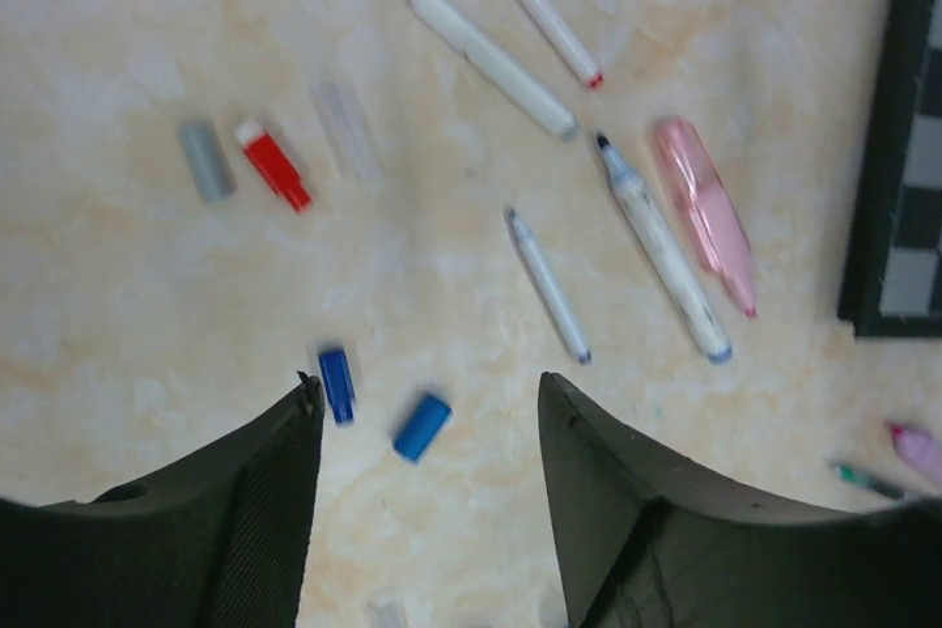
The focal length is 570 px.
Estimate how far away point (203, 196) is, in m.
0.23
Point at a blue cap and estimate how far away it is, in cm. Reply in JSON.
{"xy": [432, 412], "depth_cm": 26.3}
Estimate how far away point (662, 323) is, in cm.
30.3
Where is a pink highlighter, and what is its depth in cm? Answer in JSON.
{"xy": [701, 202], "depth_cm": 28.3}
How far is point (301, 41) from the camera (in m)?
0.23
